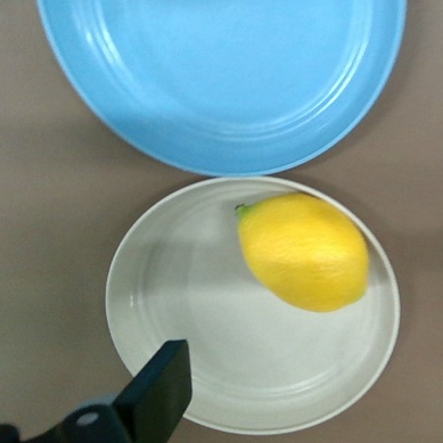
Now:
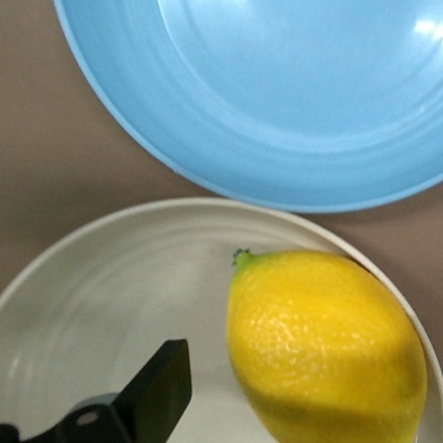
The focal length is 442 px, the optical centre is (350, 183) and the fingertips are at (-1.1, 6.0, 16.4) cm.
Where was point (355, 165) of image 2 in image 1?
[295, 134]
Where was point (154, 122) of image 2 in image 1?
[158, 140]
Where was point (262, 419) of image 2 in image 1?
[276, 294]
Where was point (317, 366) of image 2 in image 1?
[295, 260]
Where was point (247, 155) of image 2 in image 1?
[225, 145]
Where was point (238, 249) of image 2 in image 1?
[237, 205]
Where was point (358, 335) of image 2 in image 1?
[312, 239]
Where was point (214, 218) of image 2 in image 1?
[216, 189]
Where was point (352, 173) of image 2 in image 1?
[293, 140]
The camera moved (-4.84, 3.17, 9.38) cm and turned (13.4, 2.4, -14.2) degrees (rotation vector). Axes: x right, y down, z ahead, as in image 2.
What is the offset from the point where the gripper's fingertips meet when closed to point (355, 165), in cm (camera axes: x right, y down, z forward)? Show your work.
Match in image 1: (295, 134)
Lens distortion: small
Without the rotation = (295, 134) rotated by (-13.4, -2.4, 14.2) degrees = (277, 222)
Disparity in x = 277 − 355 = -78 px
Pixels from centre = 277 − 350 = -73 px
Depth = (focal length × move right − pixels from centre × move ahead) ÷ disparity = (442 × (-4.84) − (-73) × 9.38) ÷ (-78) = (-2139.28 − (-684.74)) ÷ (-78) = -1454.54 ÷ (-78) = 18.6 cm
Right of the camera = (x − centre x) × depth ÷ focal length = (355 − 350) × 18.6 ÷ 442 = 0.2 cm
Down from the camera = (y − centre y) × depth ÷ focal length = (165 − 183) × 18.6 ÷ 442 = -0.8 cm
From the fingertips = (right, down, depth) − fingertips = (0.2, -0.8, 18.6) − (-1.1, 6.0, 16.4) = (1.3, -6.8, 2.2) cm
Between the fingers? no
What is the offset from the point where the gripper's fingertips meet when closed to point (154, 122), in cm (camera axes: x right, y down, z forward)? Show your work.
Match in image 1: (158, 140)
Lens distortion: small
Without the rotation = (158, 140) rotated by (-13.4, -2.4, 14.2) degrees = (141, 194)
Disparity in y = 194 − 122 = 72 px
Pixels from centre = 194 − 183 = 11 px
Depth = (focal length × move down − pixels from centre × move ahead) ÷ disparity = (442 × 3.17 − 11 × 9.38) ÷ 72 = (1401.14 − 103.18) ÷ 72 = 1297.96 ÷ 72 = 18.0 cm
Right of the camera = (x − centre x) × depth ÷ focal length = (154 − 350) × 18.0 ÷ 442 = -8.0 cm
Down from the camera = (y − centre y) × depth ÷ focal length = (122 − 183) × 18.0 ÷ 442 = -2.5 cm
From the fingertips = (right, down, depth) − fingertips = (-8.0, -2.5, 18.0) − (-1.1, 6.0, 16.4) = (-6.9, -8.5, 1.6) cm
Between the fingers? no
